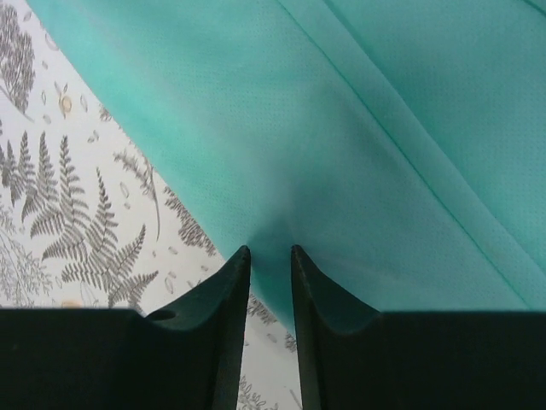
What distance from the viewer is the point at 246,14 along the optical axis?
0.13 m

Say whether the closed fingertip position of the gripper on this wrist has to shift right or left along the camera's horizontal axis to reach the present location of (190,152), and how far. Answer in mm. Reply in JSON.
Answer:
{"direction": "left", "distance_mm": 38}

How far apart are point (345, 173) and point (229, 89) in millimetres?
61

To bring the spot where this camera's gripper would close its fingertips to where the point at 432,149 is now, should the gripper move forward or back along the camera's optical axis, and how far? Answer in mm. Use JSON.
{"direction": "back", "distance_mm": 28}

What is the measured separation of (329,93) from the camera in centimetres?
12.9

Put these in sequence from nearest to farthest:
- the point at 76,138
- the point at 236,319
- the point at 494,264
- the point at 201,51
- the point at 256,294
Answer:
the point at 236,319
the point at 494,264
the point at 201,51
the point at 256,294
the point at 76,138

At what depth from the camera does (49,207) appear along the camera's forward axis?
220 millimetres

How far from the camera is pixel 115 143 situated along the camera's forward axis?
18.0 cm

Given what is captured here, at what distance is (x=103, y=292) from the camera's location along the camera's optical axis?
0.726 ft

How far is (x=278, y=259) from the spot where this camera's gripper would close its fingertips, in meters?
0.009

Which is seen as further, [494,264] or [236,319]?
[494,264]

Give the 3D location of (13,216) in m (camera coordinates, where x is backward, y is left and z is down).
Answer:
(-0.241, 0.189, 0.006)

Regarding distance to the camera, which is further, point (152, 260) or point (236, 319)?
point (152, 260)

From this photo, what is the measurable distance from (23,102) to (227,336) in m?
0.21

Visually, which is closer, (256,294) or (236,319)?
(236,319)

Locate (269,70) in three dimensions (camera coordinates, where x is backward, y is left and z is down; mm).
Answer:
(-135, 2, -56)

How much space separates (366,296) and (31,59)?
0.22 metres

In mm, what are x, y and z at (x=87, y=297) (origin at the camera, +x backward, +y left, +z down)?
(-231, 129, 62)

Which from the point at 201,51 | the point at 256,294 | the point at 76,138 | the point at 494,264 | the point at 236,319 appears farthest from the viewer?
the point at 76,138

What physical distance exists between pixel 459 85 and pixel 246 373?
17.2 centimetres

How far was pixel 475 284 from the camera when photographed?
12.6cm

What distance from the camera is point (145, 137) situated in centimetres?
17.0

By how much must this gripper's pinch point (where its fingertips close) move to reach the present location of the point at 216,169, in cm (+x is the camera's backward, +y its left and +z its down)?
(-0.7, 2.5, -3.7)

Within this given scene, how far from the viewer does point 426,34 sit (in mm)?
112

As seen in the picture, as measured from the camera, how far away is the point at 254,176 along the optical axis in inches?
5.88

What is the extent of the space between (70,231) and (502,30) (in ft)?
0.80
